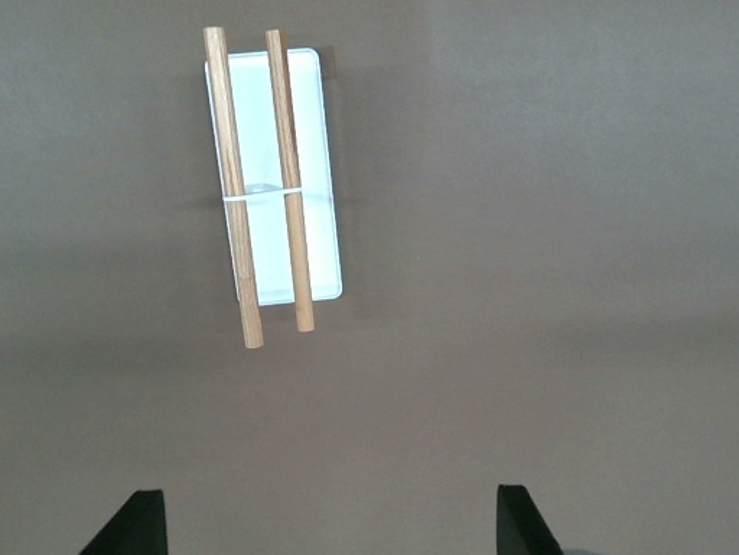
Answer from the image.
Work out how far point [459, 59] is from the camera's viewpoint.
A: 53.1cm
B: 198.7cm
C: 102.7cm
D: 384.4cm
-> A
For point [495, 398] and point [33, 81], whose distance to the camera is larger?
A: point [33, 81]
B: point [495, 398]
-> B
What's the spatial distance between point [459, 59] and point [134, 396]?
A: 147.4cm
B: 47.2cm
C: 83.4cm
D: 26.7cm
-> B
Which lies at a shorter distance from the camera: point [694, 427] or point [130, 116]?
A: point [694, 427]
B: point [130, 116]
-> B
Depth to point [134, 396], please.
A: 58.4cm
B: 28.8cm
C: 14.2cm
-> A
